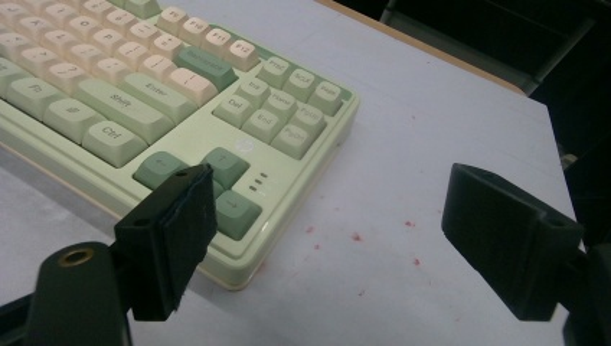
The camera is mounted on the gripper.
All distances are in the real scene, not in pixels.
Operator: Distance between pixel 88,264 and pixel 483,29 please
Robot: Approx. 169.0 cm.
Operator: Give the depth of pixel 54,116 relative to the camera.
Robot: Approx. 14.4 cm.
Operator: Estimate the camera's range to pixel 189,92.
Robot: Approx. 17.7 cm.
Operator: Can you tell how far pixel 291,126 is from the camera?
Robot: Approx. 17.6 cm.
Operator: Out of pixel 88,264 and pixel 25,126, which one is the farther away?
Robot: Pixel 25,126.
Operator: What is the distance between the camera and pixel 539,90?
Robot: Approx. 139.2 cm.
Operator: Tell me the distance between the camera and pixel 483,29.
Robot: Approx. 137.7 cm.
